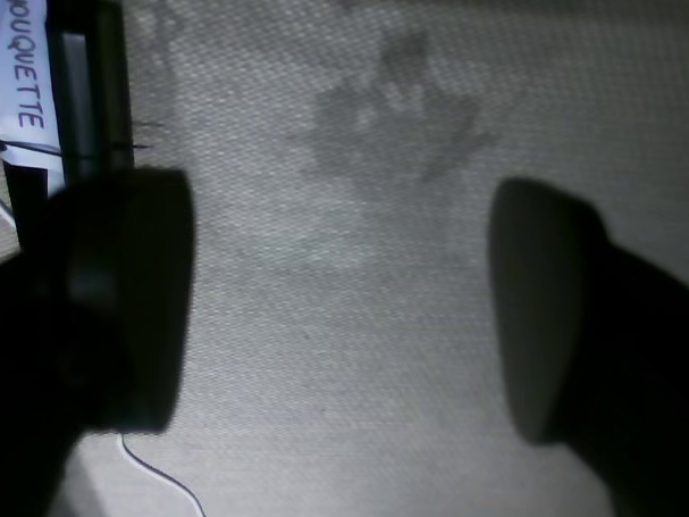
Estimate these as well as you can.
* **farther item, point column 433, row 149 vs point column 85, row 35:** point column 433, row 149
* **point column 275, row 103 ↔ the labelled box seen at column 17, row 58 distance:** 0.202 m
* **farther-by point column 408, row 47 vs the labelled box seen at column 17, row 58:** 0.088 m
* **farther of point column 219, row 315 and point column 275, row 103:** point column 219, row 315
